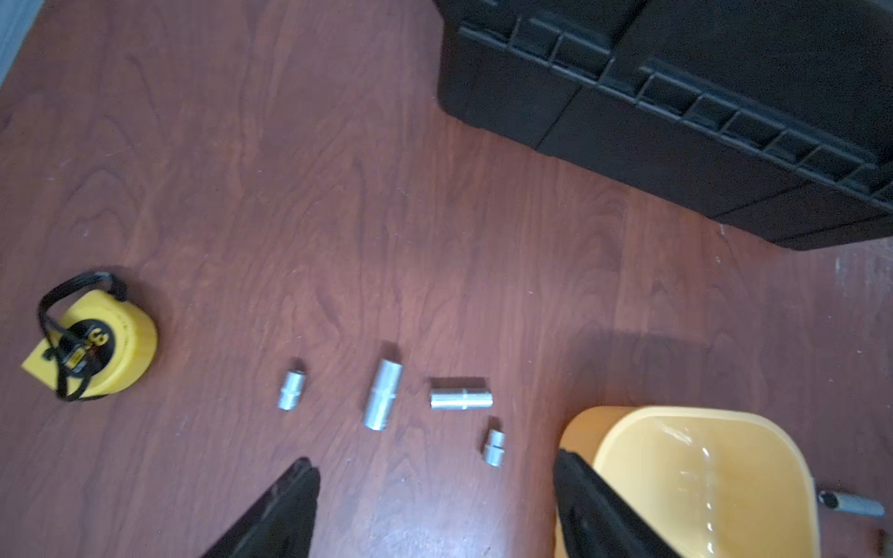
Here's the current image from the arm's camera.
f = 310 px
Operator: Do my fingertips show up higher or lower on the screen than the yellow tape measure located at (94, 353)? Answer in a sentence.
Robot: In the camera image, the fingertips appear lower than the yellow tape measure located at (94, 353).
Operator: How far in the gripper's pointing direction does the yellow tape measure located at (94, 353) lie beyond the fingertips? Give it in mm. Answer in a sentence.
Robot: The yellow tape measure located at (94, 353) is 94 millimetres ahead.
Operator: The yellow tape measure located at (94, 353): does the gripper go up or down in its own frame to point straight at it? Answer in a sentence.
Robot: In gripper coordinates, pointing straight at the yellow tape measure located at (94, 353) requires the gripper to move down.
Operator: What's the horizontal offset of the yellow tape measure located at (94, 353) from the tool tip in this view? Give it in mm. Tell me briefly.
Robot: From here, 216 millimetres to the left.
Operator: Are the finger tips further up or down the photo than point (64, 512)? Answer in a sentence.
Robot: In the photo, the finger tips appear further up.
